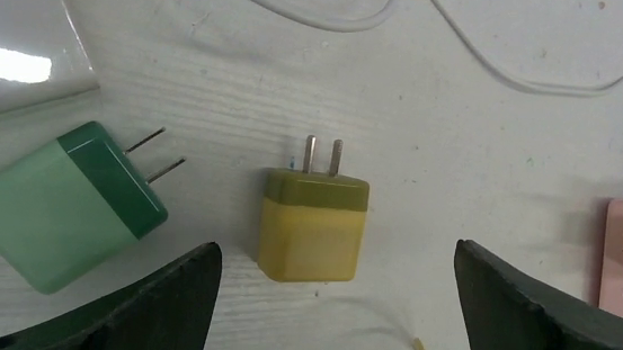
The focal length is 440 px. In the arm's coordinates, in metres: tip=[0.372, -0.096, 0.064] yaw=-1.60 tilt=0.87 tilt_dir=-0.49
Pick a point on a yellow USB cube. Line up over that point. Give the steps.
Yellow USB cube: at (314, 211)
Where the gripper would land: (304, 230)
Gap right in the image ≈ 0.004 m
Gap up in the image ≈ 0.007 m
Image right, in the arm's axes = (cos(yaw), sin(yaw)) = (cos(-1.60), sin(-1.60)) = (-0.029, -1.000)
Image up, in the arm's axes = (-sin(yaw), cos(yaw)) = (1.000, -0.029)
Move = gap right × image right + gap up × image up = 0.004 × (-0.029, -1.000) + 0.007 × (1.000, -0.029) = (0.007, -0.004) m
Target = tip + move = (0.372, -0.096) + (0.007, -0.004) = (0.379, -0.100) m
Length of the move = √(0.007² + (-0.004)²) = 0.008 m
Lined up to begin with (within 0.02 m)? 0.008 < 0.02, so yes
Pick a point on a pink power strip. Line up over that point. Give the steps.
Pink power strip: at (622, 298)
Where the gripper would land: (304, 230)
Gap right in the image ≈ 0.239 m
Gap up in the image ≈ -0.073 m
Image right, in the arm's axes = (cos(yaw), sin(yaw)) = (cos(-1.60), sin(-1.60)) = (-0.029, -1.000)
Image up, in the arm's axes = (-sin(yaw), cos(yaw)) = (1.000, -0.029)
Move = gap right × image right + gap up × image up = 0.239 × (-0.029, -1.000) + (-0.073) × (1.000, -0.029) = (-0.080, -0.237) m
Target = tip + move = (0.372, -0.096) + (-0.080, -0.237) = (0.292, -0.333) m
Length of the move = √((-0.080)² + (-0.237)²) = 0.250 m
Lined up to begin with (within 0.02 m)? 0.250 ≥ 0.02, so no
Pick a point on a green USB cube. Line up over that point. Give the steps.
Green USB cube: at (74, 203)
Where the gripper would land: (304, 230)
Gap right in the image ≈ -0.077 m
Gap up in the image ≈ 0.016 m
Image right, in the arm's axes = (cos(yaw), sin(yaw)) = (cos(-1.60), sin(-1.60)) = (-0.029, -1.000)
Image up, in the arm's axes = (-sin(yaw), cos(yaw)) = (1.000, -0.029)
Move = gap right × image right + gap up × image up = -0.077 × (-0.029, -1.000) + 0.016 × (1.000, -0.029) = (0.018, 0.077) m
Target = tip + move = (0.372, -0.096) + (0.018, 0.077) = (0.390, -0.019) m
Length of the move = √(0.018² + 0.077²) = 0.079 m
Lined up to begin with (within 0.02 m)? 0.079 ≥ 0.02, so no
